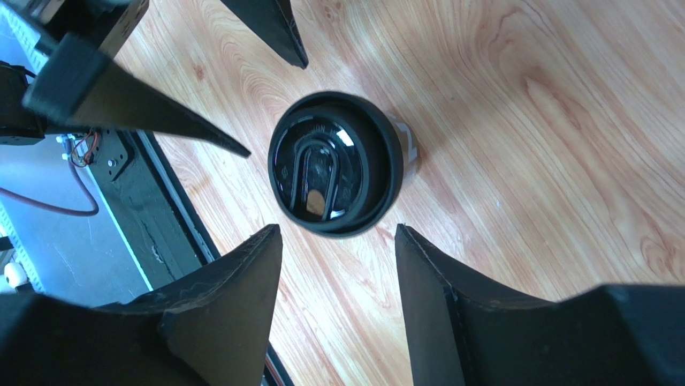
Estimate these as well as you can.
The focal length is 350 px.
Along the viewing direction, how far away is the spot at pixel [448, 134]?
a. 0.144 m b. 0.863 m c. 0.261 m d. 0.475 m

c

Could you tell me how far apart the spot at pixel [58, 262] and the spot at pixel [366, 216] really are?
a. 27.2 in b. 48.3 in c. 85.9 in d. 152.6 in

a

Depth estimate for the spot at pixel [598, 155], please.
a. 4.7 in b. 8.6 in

b

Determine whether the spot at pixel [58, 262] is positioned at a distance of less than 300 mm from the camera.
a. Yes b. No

b

